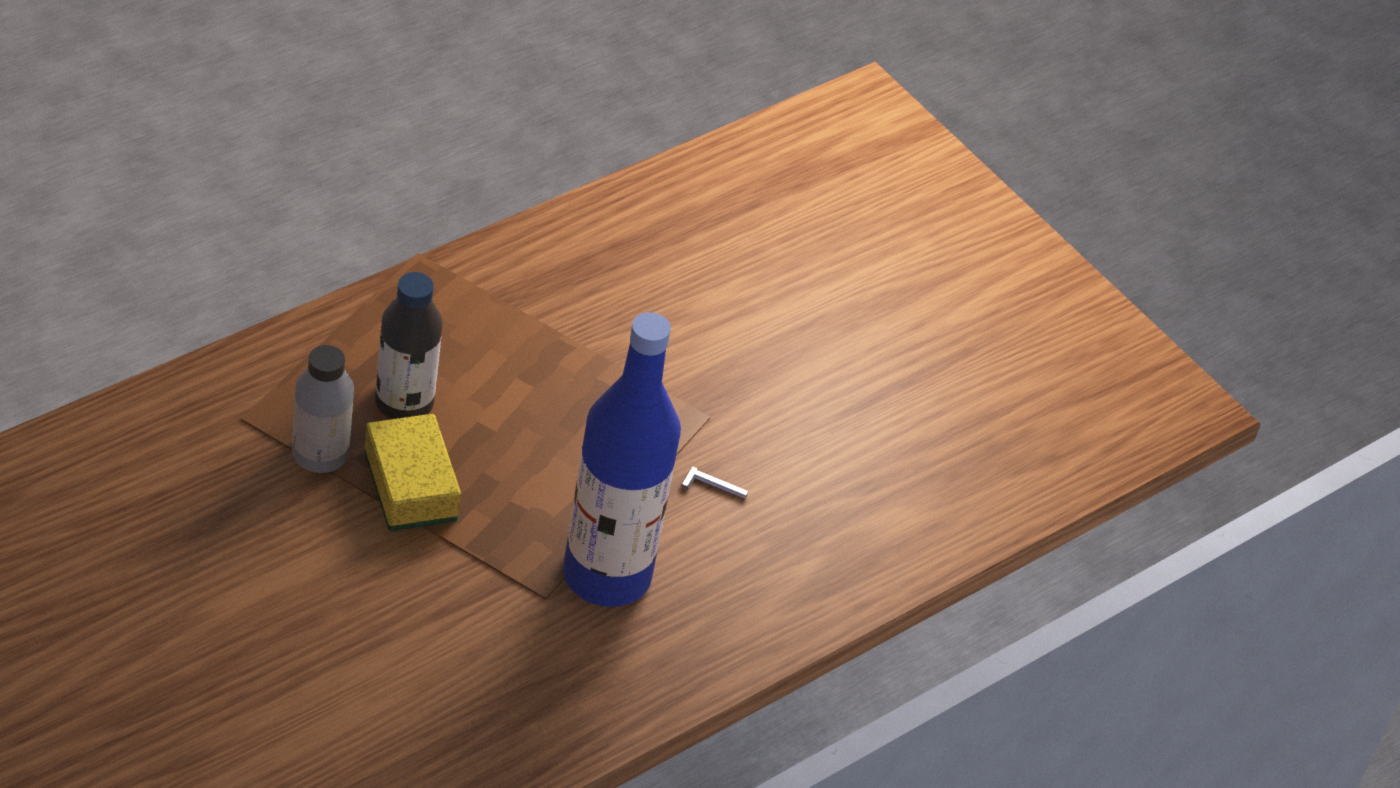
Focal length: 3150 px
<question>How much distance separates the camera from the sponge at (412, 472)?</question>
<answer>2.65 m.</answer>
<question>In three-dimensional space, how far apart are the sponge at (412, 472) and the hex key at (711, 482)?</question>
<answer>0.27 m.</answer>
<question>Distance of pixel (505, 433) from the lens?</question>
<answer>2.75 m.</answer>
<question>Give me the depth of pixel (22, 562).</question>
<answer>2.59 m.</answer>
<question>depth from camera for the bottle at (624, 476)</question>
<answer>2.51 m.</answer>
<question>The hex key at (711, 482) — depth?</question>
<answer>2.74 m.</answer>
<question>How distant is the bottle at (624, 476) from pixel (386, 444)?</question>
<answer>0.26 m.</answer>
